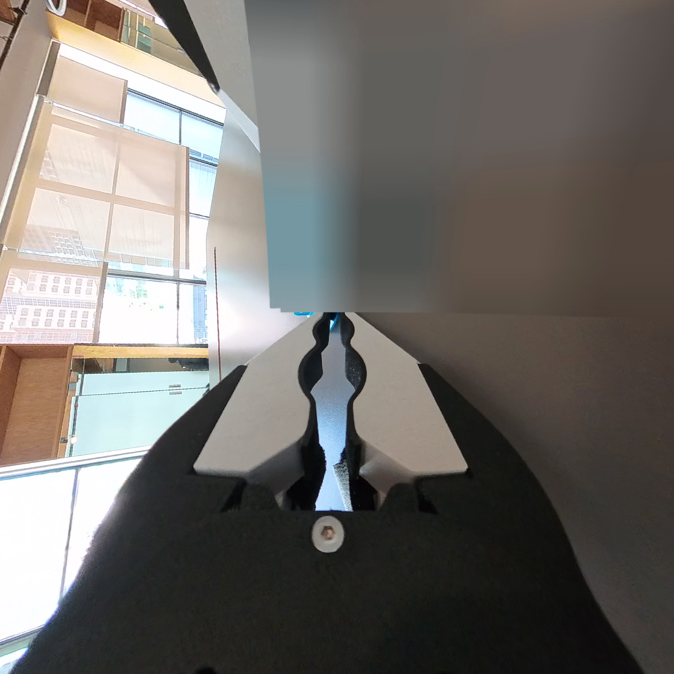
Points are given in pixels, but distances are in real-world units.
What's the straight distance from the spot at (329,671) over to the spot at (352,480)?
Best guess: 82 millimeters.
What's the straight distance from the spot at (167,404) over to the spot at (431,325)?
Best guess: 3733 millimeters.
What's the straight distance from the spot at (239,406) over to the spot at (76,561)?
Best guess: 3754 millimeters.
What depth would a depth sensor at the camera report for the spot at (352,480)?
Approximately 117 millimeters.
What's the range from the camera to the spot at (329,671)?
37 millimeters or so.
